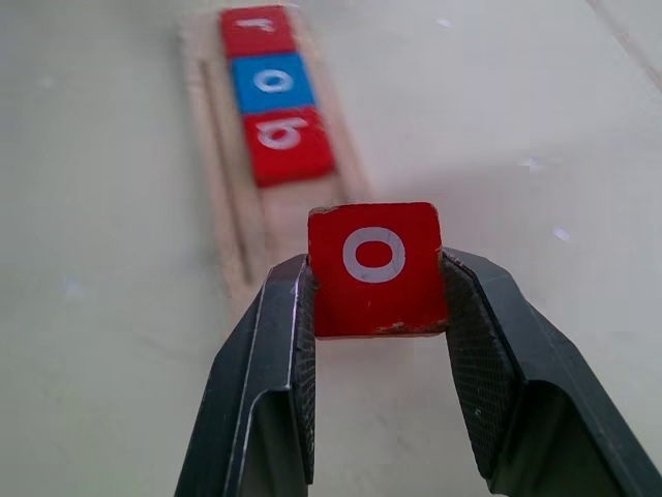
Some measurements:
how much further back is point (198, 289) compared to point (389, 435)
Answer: Something like 46 mm.
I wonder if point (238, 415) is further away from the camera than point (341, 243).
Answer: No
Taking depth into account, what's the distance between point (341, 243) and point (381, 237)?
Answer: They're about 10 mm apart.
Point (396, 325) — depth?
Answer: 92 mm.
